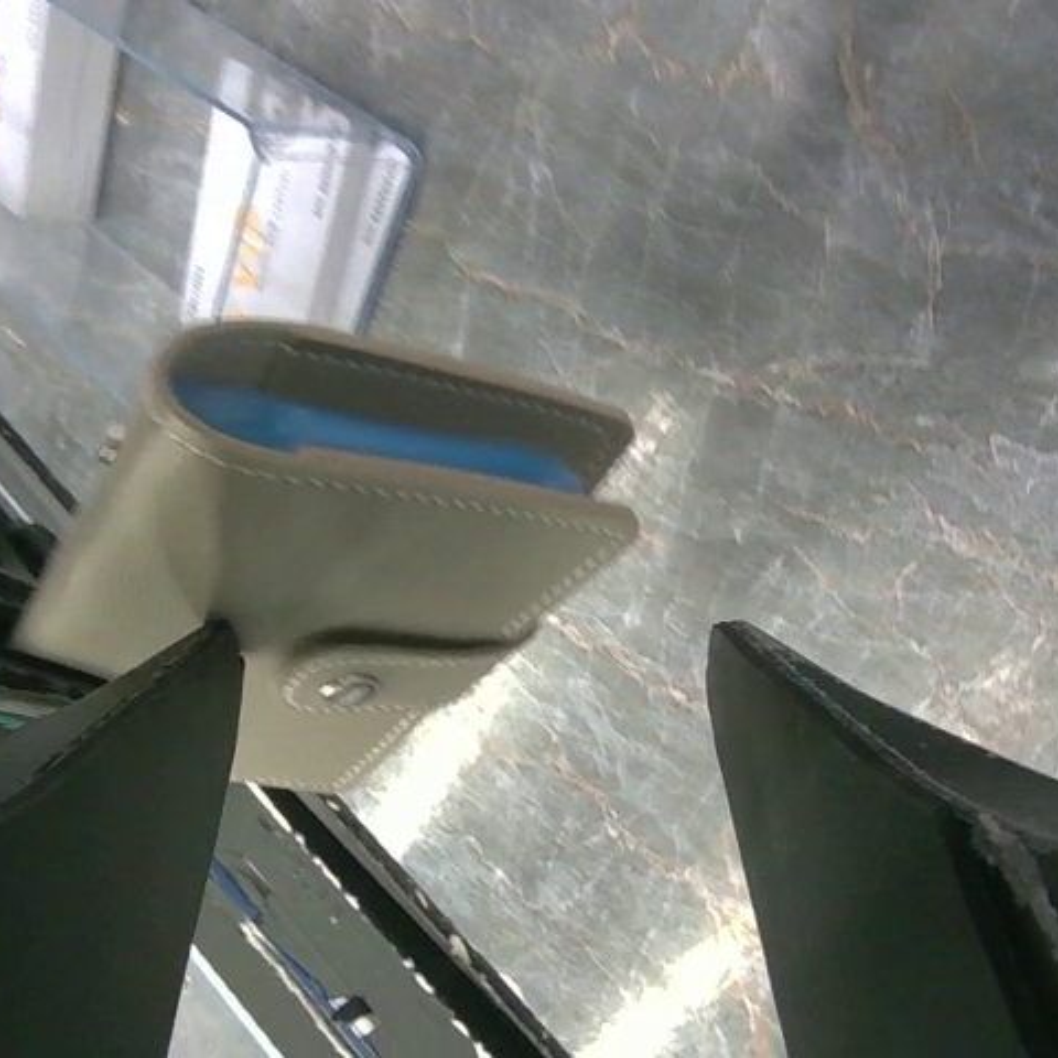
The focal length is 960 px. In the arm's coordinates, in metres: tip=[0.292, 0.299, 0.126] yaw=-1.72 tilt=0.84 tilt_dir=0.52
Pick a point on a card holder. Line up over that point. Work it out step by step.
Card holder: at (347, 505)
Spot straight below the gripper: (488, 634)
Offset right in the image: about 0.001 m
Offset up in the image: about 0.028 m
Image right, in the arm's axes = (cos(yaw), sin(yaw)) = (cos(-1.72), sin(-1.72)) = (-0.149, -0.989)
Image up, in the arm's axes = (-sin(yaw), cos(yaw)) = (0.989, -0.149)
Move = offset right * image right + offset up * image up = 0.001 * (-0.149, -0.989) + 0.028 * (0.989, -0.149) = (0.028, -0.005) m
New position = tip + move = (0.292, 0.299) + (0.028, -0.005) = (0.320, 0.294) m
Length of the move = sqrt(0.028^2 + (-0.005)^2) = 0.028 m
Lined up to begin with (within 0.02 m)? 0.028 >= 0.02, so no
